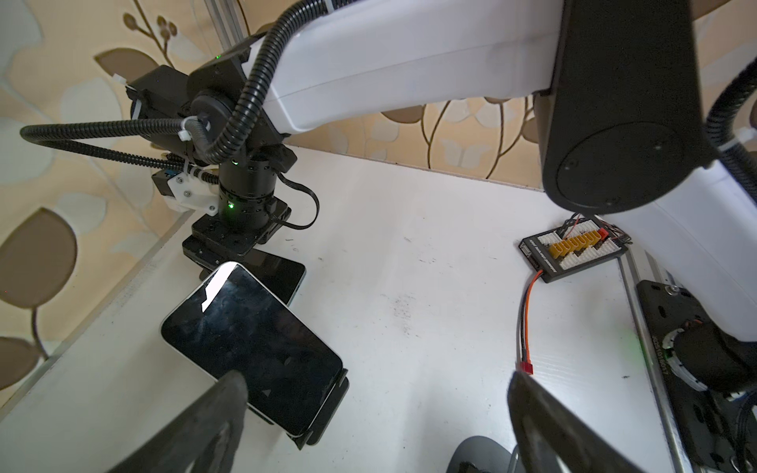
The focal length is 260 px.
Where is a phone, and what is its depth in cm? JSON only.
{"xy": [232, 327], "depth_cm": 21.1}
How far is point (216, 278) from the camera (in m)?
0.210
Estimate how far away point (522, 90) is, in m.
0.136
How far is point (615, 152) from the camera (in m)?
0.111
